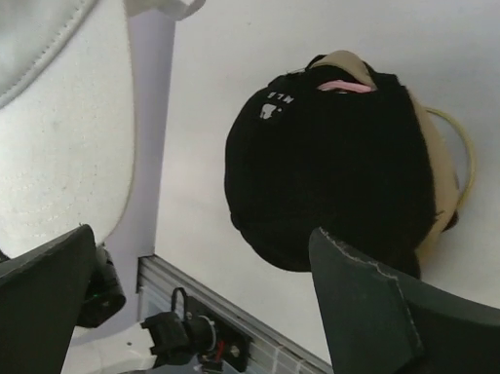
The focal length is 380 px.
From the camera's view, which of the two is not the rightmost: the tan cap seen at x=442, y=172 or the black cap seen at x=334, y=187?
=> the black cap
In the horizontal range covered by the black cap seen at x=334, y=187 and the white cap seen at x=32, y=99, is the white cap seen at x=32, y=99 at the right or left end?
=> left
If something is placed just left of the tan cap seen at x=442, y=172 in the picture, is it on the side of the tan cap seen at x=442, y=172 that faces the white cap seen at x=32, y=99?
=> yes
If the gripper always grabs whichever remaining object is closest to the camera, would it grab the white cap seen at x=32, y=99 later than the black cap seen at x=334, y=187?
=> no
